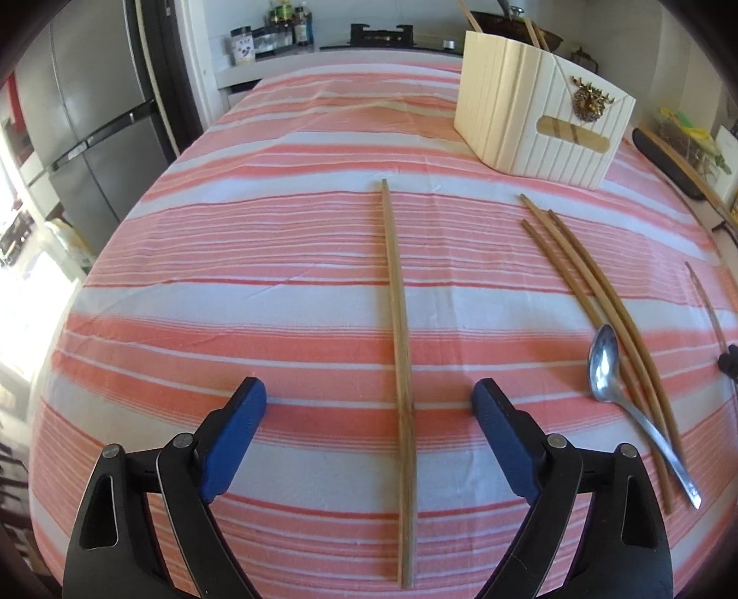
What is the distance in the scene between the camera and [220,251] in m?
0.160

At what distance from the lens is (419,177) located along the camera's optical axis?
19.9cm

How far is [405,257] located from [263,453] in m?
0.120

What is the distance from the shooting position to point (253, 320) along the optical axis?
13.3 cm

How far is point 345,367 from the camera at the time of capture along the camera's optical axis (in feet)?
0.393

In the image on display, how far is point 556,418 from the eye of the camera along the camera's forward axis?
0.102 meters

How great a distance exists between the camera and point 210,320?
0.133 metres

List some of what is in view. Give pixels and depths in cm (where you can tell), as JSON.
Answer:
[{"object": "fridge", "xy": [92, 115]}, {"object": "metal spoon", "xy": [608, 368]}, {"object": "white utensil holder", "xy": [539, 108], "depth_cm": 15.3}, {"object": "wooden chopstick", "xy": [398, 349], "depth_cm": 12.4}]

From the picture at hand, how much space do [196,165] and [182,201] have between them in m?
0.079

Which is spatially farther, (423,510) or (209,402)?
(209,402)

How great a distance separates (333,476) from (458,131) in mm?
322

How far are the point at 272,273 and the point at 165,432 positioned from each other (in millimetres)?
102

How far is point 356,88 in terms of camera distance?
36.4cm

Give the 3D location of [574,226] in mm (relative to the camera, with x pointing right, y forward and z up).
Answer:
(166, 177, 63)

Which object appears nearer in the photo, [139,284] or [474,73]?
[139,284]

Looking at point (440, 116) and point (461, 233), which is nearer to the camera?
point (461, 233)

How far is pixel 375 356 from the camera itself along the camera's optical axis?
0.122 m

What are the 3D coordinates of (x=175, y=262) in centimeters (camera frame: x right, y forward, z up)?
(-12.8, 15.7, 2.8)
